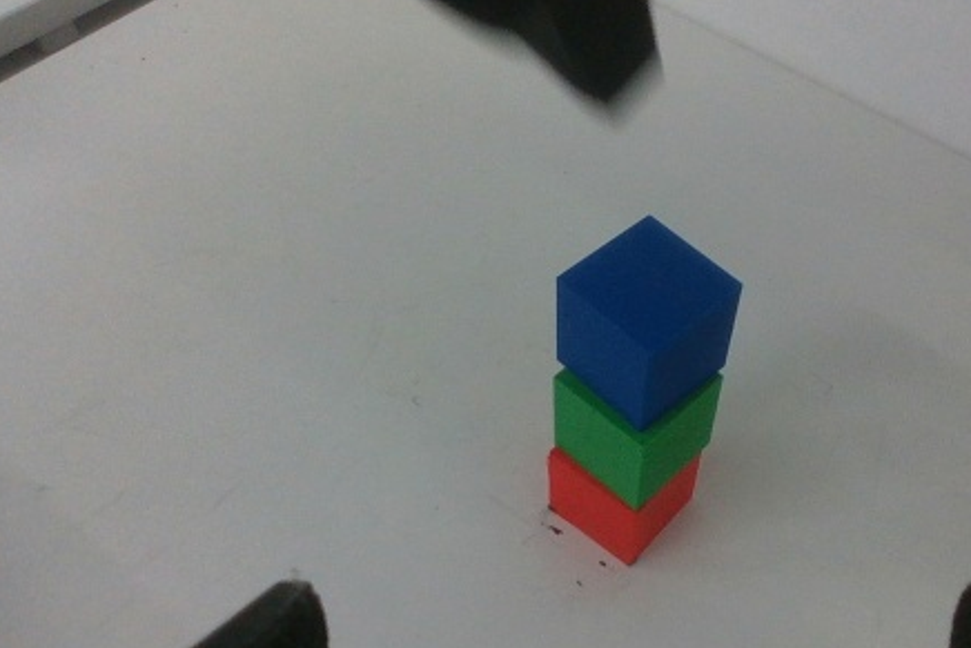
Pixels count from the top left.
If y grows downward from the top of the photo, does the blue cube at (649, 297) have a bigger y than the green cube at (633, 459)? No
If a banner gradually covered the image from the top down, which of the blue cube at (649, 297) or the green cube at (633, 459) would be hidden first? The blue cube
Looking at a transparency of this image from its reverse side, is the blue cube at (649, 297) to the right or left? Left
